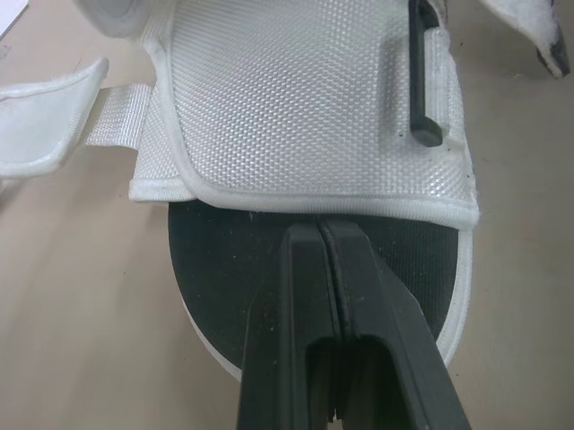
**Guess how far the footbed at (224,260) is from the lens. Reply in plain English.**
I'd say 108 mm.

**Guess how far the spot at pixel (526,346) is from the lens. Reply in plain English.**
I'd say 102 mm.

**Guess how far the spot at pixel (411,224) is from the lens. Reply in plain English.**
I'd say 93 mm.

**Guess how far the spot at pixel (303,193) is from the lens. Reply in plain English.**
I'd say 94 mm.

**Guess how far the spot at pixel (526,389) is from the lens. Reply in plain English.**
I'd say 99 mm.

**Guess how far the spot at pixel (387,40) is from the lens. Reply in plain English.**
I'd say 96 mm.

